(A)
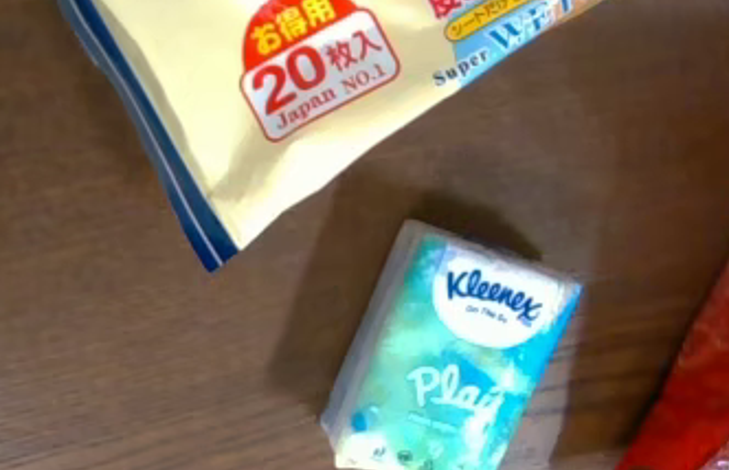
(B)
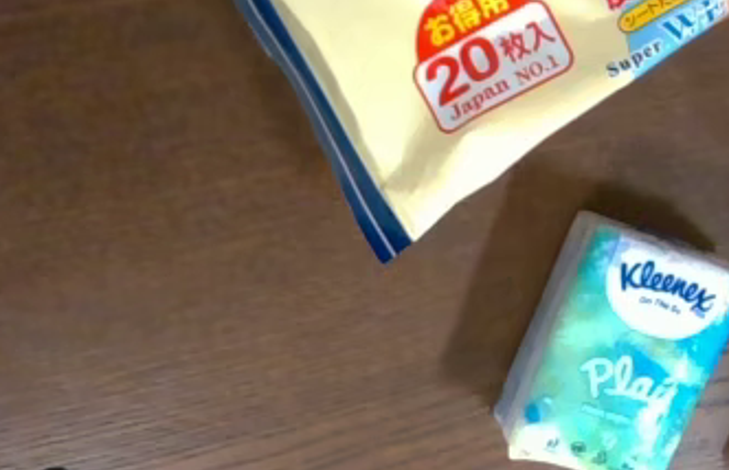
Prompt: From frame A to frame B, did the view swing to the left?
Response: Yes.

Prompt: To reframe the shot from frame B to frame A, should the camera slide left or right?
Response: Right.

